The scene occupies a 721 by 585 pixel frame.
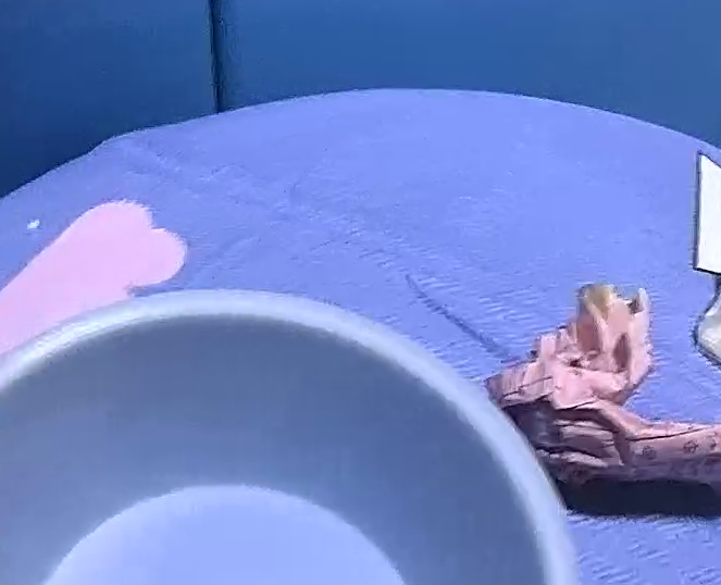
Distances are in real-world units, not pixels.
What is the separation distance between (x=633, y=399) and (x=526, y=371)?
0.115 feet

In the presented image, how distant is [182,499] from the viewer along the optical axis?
3.89 inches

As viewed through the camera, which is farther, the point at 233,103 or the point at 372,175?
the point at 233,103

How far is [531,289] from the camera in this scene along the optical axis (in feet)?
0.570

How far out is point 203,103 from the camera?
0.260 metres

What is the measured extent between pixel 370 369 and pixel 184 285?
0.080m

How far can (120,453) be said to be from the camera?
0.094m

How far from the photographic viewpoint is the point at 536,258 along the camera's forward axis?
7.24 inches

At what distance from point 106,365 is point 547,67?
287mm

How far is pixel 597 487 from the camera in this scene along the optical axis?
0.435 feet

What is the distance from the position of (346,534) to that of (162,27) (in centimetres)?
20.1

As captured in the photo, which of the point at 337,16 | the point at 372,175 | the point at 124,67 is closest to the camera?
the point at 372,175

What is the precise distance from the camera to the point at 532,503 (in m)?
0.082

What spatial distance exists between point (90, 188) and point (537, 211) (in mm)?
133

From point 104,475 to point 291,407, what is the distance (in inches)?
1.20

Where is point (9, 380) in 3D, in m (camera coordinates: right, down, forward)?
(-0.047, 0.011, 0.081)

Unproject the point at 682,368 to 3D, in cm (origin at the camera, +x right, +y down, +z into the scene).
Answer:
(8.6, 1.6, 16.3)

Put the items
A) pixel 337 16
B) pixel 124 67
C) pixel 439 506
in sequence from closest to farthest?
pixel 439 506
pixel 124 67
pixel 337 16

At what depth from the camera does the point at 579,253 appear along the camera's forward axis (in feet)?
0.619

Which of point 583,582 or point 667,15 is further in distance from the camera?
point 667,15

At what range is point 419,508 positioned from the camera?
0.094 m

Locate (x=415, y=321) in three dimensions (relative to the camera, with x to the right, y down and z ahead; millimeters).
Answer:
(13, 7, 159)
